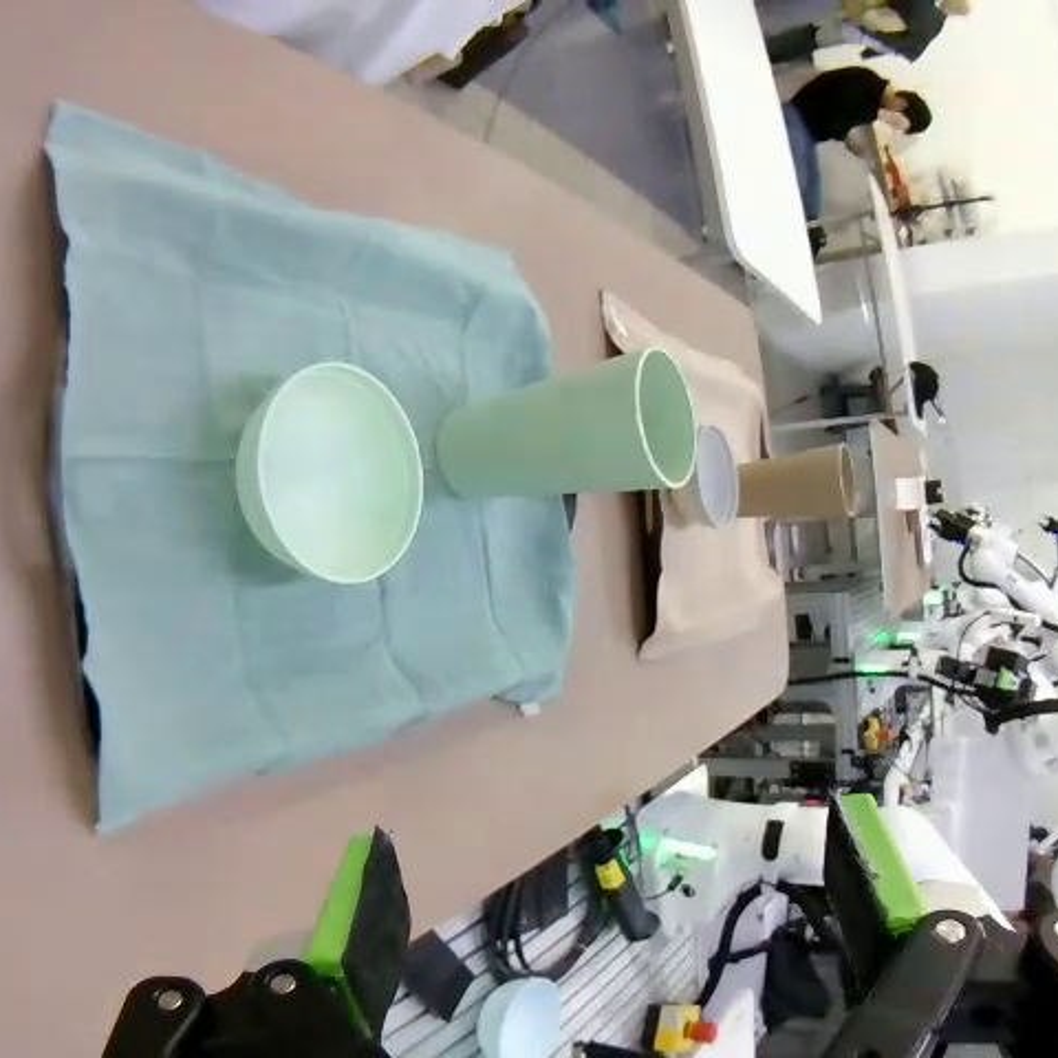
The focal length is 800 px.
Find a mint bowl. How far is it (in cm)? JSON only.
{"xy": [327, 470], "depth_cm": 46.2}
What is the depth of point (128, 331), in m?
0.378
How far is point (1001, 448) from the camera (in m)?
3.677
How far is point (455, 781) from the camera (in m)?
0.653
